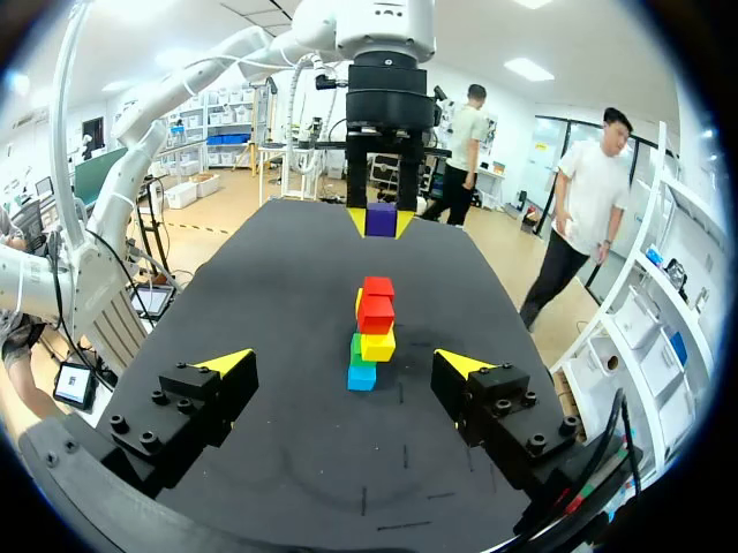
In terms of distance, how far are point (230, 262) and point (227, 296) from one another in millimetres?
108

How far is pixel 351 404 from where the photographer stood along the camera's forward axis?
260mm

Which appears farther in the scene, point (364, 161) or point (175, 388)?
point (364, 161)

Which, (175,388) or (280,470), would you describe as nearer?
(175,388)

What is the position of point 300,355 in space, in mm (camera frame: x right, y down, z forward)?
(-72, 118, 310)

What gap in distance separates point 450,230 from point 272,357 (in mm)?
677

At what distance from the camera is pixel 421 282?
1.615ft

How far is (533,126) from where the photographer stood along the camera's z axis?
339.3 centimetres

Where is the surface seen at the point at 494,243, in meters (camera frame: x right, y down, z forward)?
(1.776, -0.313, 2.715)

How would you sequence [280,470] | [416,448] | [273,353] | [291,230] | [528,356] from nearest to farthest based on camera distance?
[280,470] < [416,448] < [273,353] < [528,356] < [291,230]

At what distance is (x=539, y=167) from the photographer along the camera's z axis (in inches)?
138.32

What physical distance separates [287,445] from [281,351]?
133 mm

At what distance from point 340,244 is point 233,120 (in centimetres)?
421.1

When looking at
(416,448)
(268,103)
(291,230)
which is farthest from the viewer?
(268,103)

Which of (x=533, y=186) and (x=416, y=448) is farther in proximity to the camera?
(x=533, y=186)

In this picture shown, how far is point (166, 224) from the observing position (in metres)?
2.06

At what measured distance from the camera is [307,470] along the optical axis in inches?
7.24

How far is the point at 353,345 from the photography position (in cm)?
29.7

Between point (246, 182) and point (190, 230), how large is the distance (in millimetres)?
1629

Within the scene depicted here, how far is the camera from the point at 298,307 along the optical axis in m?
0.39

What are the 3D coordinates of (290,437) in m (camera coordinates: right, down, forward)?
(-0.070, 0.185, 0.214)

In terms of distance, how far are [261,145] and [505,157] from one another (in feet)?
14.88

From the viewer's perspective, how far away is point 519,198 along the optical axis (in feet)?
13.49
